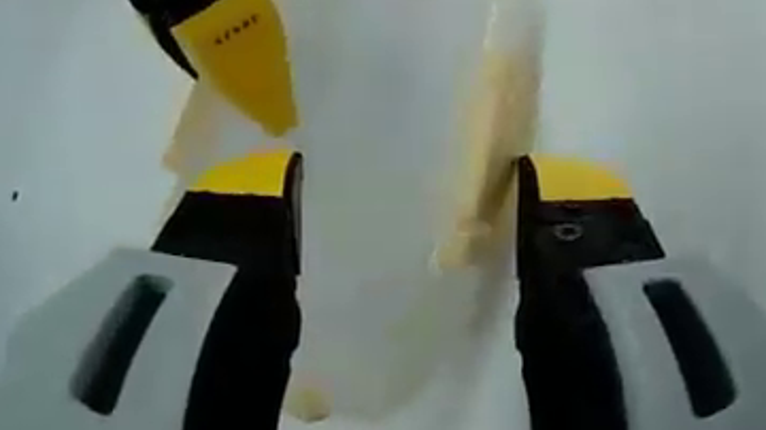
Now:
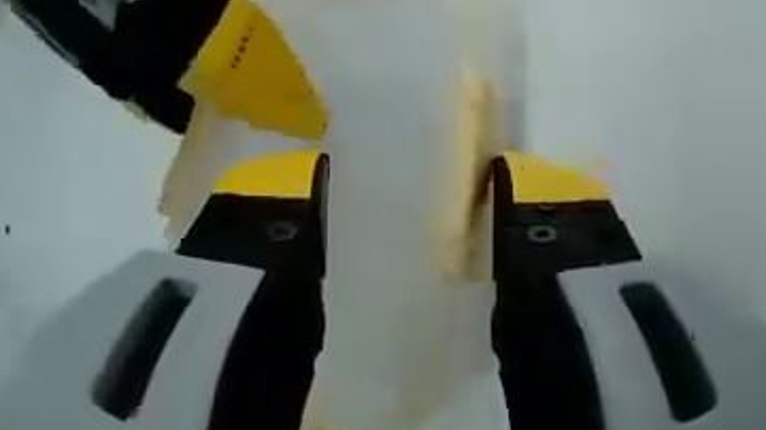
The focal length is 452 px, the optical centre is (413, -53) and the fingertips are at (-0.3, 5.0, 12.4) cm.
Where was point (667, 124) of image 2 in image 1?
[675, 105]
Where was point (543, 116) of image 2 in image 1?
[557, 92]
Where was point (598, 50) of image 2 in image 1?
[612, 24]
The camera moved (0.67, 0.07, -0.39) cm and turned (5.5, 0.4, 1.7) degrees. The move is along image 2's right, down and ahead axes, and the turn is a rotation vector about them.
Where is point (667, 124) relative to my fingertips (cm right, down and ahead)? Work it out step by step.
Match in image 1: (675, 105)
Lens distortion: too large to triangulate
Depth by eye ~ 15.6 cm
Right of the camera ~ 10.6 cm
Down from the camera ~ 7.4 cm
From the fingertips = (right, down, depth) - fingertips = (10.6, 7.4, 15.6) - (-0.3, 5.0, 12.4) = (10.9, 2.4, 3.2) cm
Between the fingers? no
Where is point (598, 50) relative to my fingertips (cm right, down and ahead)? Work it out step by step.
Match in image 1: (612, 24)
Lens distortion: too large to triangulate
Depth by eye ~ 19.5 cm
Right of the camera ~ 8.7 cm
Down from the camera ~ 4.8 cm
From the fingertips = (right, down, depth) - fingertips = (8.7, 4.8, 19.5) - (-0.3, 5.0, 12.4) = (9.0, -0.2, 7.1) cm
Between the fingers? no
